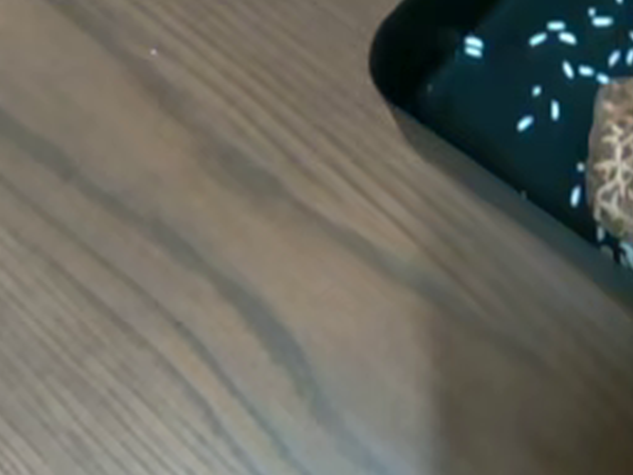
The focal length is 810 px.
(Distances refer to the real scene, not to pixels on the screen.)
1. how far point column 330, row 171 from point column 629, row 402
About 0.138 m, straight-line.
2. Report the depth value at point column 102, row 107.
Around 0.346 m.
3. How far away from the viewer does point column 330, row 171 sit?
Roughly 0.316 m from the viewpoint.
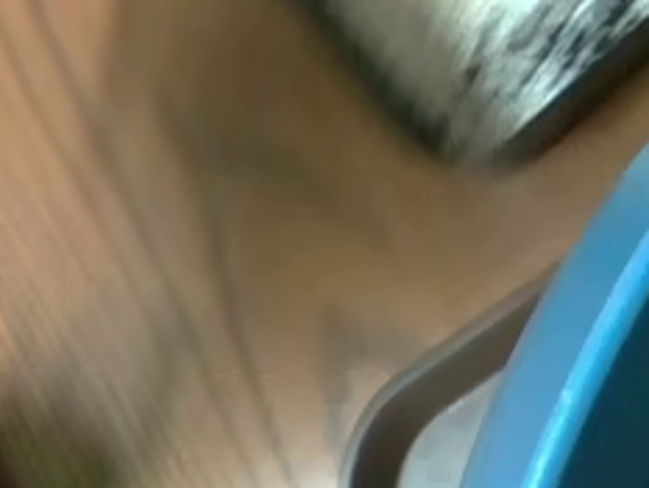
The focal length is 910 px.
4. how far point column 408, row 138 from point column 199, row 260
About 0.092 m, straight-line.
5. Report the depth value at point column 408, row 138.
Around 0.314 m.
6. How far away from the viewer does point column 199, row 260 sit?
Roughly 0.345 m from the viewpoint.
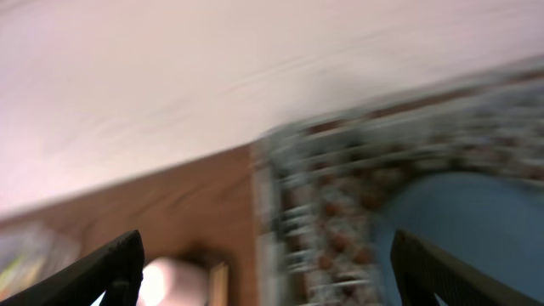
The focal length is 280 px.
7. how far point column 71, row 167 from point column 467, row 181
About 0.679 m, straight-line.
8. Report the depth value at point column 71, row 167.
Around 0.565 m.
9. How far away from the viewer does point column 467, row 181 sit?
Roughly 0.298 m from the viewpoint.
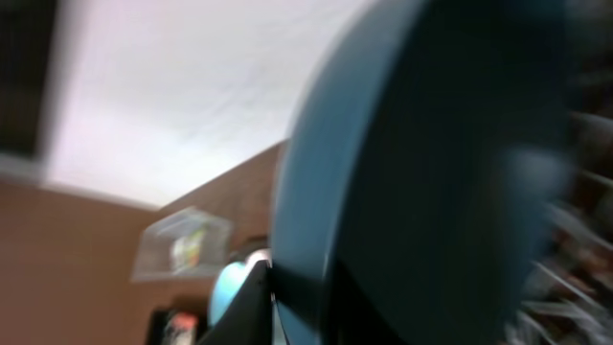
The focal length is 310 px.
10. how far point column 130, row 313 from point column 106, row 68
About 0.896 m, straight-line.
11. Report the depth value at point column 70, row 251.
Around 0.970 m.
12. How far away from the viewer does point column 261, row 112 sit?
Roughly 0.532 m from the viewpoint.
